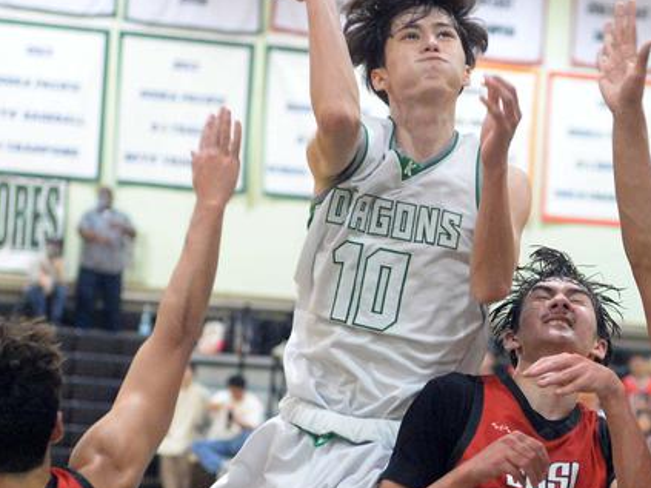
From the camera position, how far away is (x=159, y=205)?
56.0 ft

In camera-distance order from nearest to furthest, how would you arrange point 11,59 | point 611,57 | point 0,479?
point 0,479 < point 611,57 < point 11,59

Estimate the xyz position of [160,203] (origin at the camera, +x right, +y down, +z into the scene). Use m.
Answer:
(-1.61, -0.39, 17.08)

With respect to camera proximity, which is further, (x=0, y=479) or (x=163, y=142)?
(x=163, y=142)

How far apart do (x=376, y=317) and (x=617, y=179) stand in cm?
70

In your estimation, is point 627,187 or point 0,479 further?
point 627,187

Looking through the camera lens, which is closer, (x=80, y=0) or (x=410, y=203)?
(x=410, y=203)

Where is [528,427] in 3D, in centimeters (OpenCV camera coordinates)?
(46, 41, 389)

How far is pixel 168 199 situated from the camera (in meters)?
17.1

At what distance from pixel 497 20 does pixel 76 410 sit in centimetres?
587

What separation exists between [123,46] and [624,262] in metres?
5.44

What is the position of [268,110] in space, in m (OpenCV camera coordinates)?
(-0.56, -1.32, 17.24)

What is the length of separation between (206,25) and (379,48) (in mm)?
12898

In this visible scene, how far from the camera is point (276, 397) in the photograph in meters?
16.5

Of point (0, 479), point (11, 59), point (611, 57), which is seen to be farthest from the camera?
point (11, 59)

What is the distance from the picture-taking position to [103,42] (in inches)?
674

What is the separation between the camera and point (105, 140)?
1697 centimetres

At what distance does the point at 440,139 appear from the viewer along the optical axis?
441cm

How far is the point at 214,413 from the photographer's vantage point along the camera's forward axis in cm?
1526

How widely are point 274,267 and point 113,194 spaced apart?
176 cm

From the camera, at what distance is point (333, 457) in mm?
4093

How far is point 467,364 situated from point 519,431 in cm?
48

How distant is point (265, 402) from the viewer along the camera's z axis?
16.4m
